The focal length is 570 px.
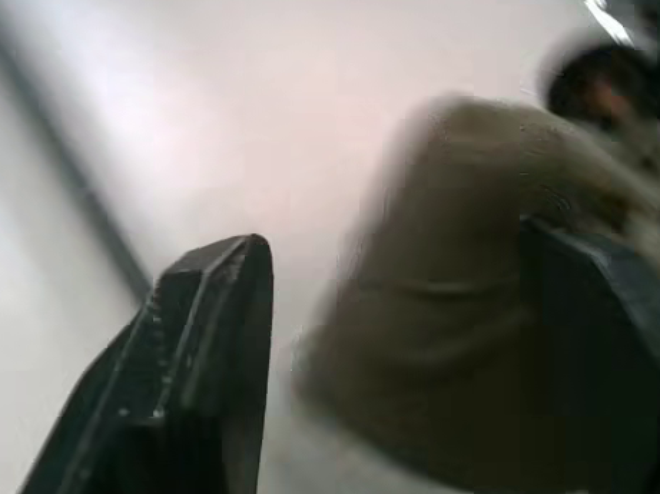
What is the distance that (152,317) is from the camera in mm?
68

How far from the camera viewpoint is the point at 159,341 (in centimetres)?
6.6

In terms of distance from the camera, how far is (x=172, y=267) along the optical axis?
3.06 inches

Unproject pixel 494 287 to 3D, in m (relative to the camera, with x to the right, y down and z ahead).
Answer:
(0.029, 0.007, 0.101)

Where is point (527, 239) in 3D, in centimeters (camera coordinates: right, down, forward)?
(3.3, -0.1, 9.4)

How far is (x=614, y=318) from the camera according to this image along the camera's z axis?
69 mm

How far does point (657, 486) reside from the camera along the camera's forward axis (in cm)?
6.6

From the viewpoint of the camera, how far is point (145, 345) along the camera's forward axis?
0.065 meters

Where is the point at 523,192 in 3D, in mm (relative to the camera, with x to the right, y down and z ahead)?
(33, -9, 96)

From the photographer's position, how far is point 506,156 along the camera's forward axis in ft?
0.325

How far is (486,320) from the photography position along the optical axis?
102mm

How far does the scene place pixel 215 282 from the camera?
0.242 feet
